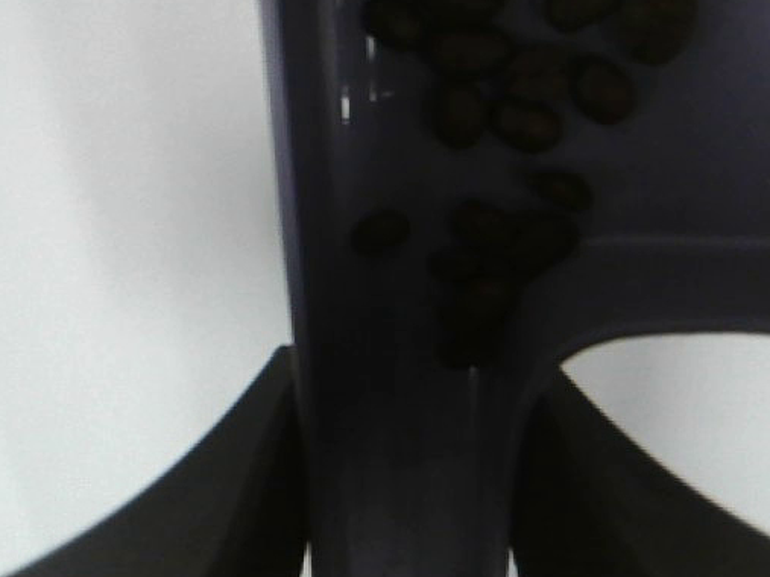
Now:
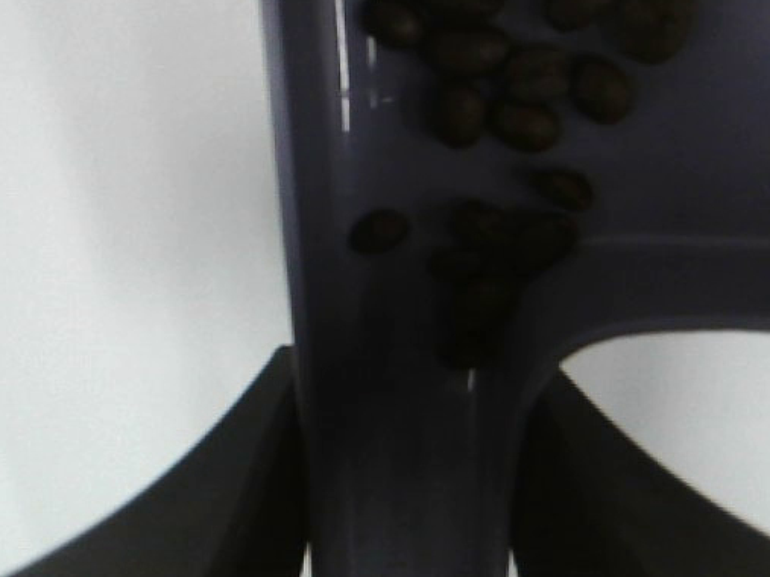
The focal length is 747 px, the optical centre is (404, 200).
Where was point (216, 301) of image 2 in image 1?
[217, 306]
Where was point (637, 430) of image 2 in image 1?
[637, 434]
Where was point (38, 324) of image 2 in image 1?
[40, 329]
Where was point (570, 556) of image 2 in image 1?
on the gripper
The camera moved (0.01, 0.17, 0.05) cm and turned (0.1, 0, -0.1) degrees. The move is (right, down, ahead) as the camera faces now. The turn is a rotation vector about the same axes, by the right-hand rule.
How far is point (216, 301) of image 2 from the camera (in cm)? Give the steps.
Match in image 1: (217, 306)
Lens distortion: small
Corrected for the turn = (217, 306) rotated by (-0.1, 0, 0.1) degrees = (217, 307)
Parallax in y = 307 - 301 = 6 px, too small to triangulate
Depth: about 18.9 cm
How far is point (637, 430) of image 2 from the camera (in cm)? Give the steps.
Match in image 1: (637, 434)
Lens distortion: small
Corrected for the turn = (637, 434) rotated by (-0.1, 0, 0.1) degrees = (637, 436)
Parallax in y = 436 - 430 = 6 px, too small to triangulate
Depth: about 19.7 cm
